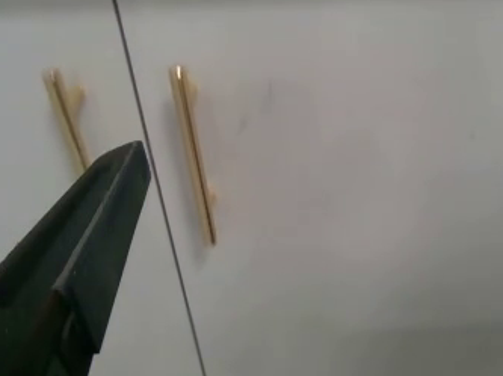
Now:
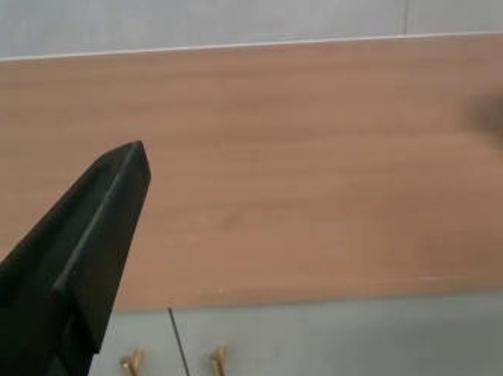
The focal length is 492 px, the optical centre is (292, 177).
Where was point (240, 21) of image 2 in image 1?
out of view
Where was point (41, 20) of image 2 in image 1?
out of view
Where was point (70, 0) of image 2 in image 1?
out of view
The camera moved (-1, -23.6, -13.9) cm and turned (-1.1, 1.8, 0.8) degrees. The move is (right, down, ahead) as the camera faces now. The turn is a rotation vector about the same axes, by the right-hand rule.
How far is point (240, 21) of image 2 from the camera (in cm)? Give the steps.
Same point in image 1: out of view, so can't triangulate
Depth by eye ≈ 86.4 cm
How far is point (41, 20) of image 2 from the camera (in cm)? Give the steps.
Same point in image 1: out of view, so can't triangulate
Depth by eye ≈ 83.8 cm
